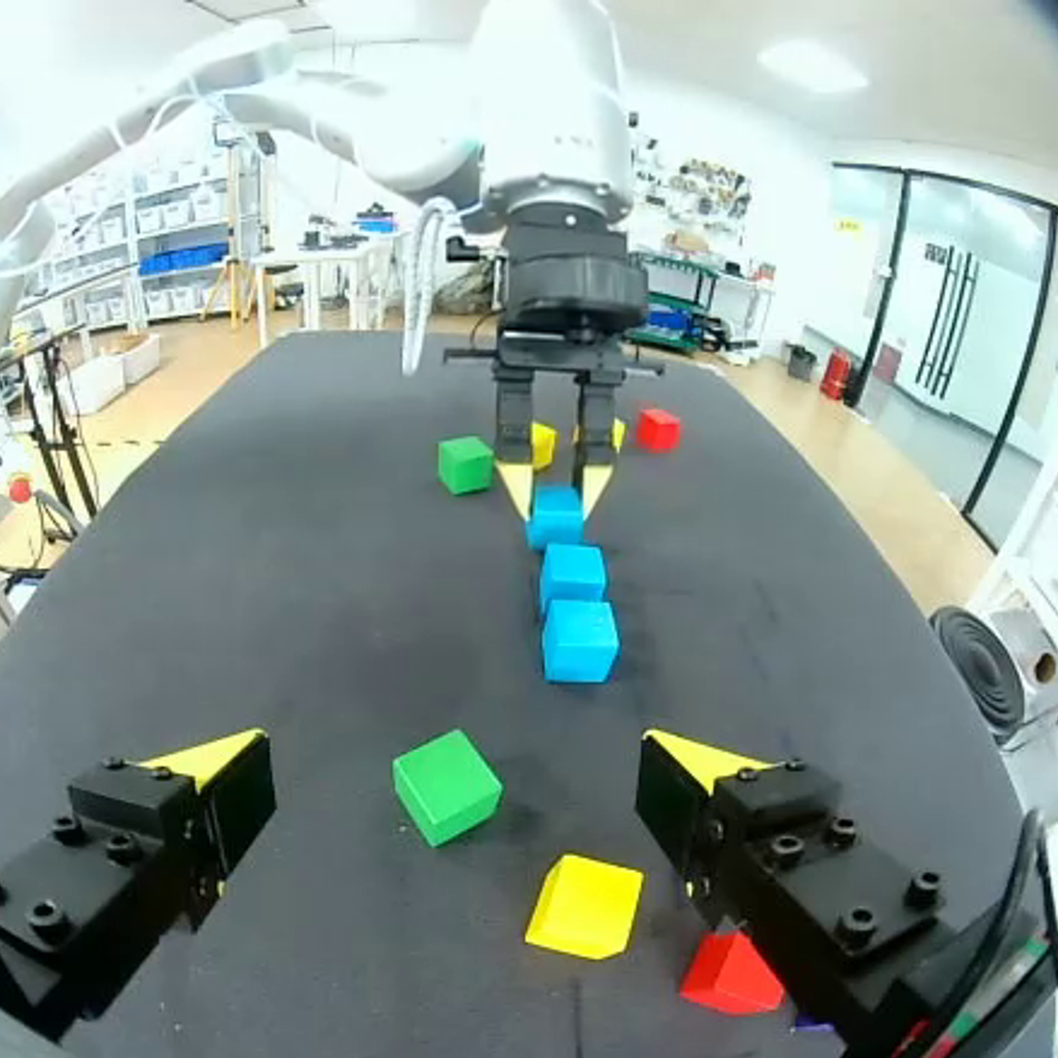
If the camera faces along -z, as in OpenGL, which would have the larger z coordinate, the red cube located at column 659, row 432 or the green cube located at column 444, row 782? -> The green cube.
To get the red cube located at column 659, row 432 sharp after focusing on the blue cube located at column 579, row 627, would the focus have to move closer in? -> No.
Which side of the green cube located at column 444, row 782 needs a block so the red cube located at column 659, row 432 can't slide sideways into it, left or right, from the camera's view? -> Right.
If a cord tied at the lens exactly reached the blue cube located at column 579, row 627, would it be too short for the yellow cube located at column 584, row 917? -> No.
